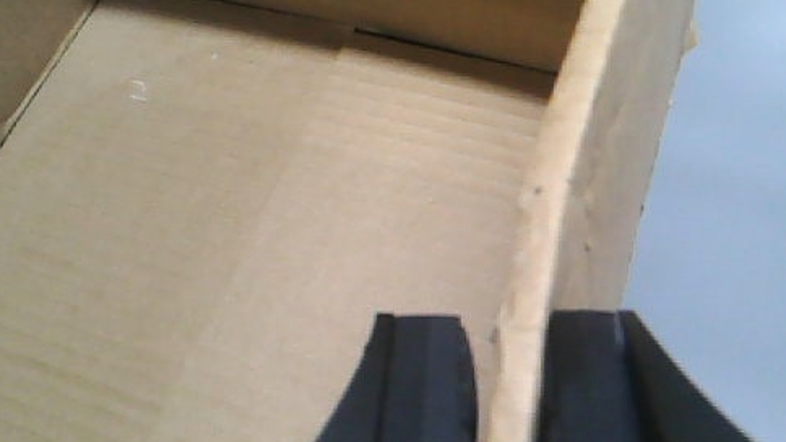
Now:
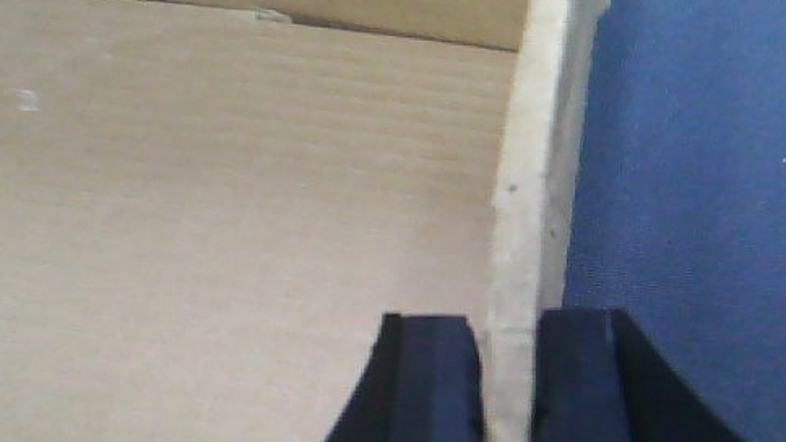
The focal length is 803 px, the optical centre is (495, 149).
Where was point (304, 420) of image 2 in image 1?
hidden
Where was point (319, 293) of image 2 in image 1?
[473, 277]
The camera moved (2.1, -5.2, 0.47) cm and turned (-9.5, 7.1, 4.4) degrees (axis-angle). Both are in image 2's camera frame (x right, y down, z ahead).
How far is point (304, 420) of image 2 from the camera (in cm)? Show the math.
Match in image 1: hidden, so can't triangulate
Depth ≈ 27.2 cm
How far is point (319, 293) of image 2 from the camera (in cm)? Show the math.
Match in image 1: (473, 277)
Lens distortion: small
Corrected for the turn = (473, 277) rotated by (9.5, -7.1, -4.4) degrees = (378, 149)
Disparity in y = 149 − 293 = -144 px
Pixels from centre = 149 − 149 = 0 px
Depth = (focal length × move down − pixels from centre × move ahead) / disparity = (803 × (-5.2) − 0 × 0.47) / (-144) = (-4175.6 − 0) / (-144) = -4175.6 / (-144) = 29.0 cm
